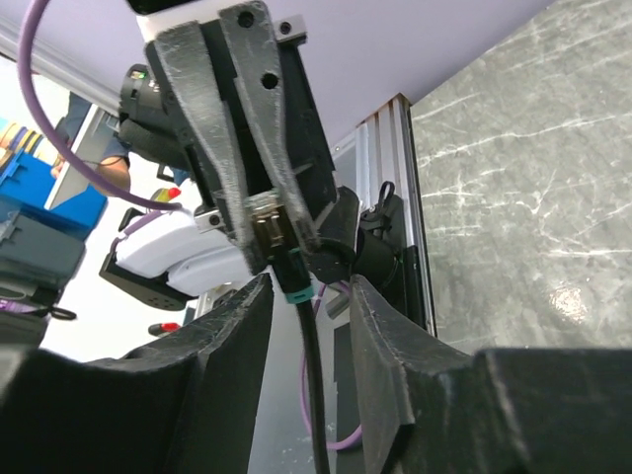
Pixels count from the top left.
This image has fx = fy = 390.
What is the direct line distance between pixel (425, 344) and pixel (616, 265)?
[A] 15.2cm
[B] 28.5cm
[B] 28.5cm
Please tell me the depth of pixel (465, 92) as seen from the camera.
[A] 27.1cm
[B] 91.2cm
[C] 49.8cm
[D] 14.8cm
[C] 49.8cm
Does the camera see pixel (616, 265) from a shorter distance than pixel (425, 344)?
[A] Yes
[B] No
[B] No
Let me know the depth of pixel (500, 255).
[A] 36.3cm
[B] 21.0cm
[A] 36.3cm
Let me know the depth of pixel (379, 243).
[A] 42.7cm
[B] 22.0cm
[A] 42.7cm
